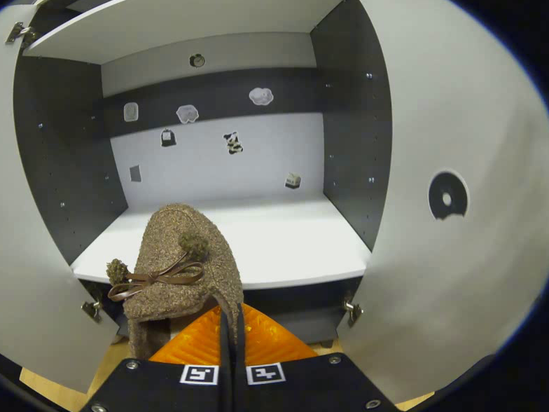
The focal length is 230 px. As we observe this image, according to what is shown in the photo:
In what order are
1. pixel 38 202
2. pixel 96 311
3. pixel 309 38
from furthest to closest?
pixel 309 38 → pixel 96 311 → pixel 38 202

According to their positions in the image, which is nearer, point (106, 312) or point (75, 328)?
point (75, 328)

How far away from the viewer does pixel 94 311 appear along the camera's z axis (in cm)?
29.5

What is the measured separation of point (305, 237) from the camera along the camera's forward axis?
390 millimetres

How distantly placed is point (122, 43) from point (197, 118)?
28.3 cm

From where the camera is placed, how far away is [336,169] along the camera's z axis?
1.481 ft

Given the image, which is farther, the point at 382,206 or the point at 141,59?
the point at 141,59

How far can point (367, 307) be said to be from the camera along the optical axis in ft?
0.95

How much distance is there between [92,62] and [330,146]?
2.045 feet

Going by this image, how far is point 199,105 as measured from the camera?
0.43 meters

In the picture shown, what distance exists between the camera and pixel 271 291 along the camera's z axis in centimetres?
53.2

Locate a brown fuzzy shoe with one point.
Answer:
(181,260)

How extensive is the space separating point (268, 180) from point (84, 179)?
1.399 ft

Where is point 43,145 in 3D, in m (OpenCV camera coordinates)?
(-0.388, -0.120, 0.213)

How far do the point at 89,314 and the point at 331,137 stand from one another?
65.2 centimetres

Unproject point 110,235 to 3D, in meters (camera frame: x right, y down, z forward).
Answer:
(-0.356, 0.080, 0.392)

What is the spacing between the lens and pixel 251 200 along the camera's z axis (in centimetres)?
53.4

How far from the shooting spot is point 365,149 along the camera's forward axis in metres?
0.31
